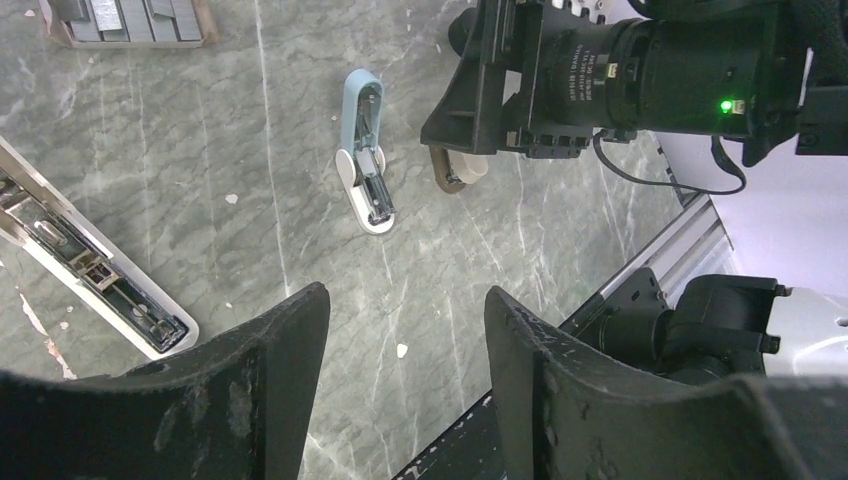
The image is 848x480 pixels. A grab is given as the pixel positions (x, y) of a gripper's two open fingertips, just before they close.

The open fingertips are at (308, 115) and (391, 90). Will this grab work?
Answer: Yes

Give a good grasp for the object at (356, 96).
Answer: [[334, 137], [389, 106]]

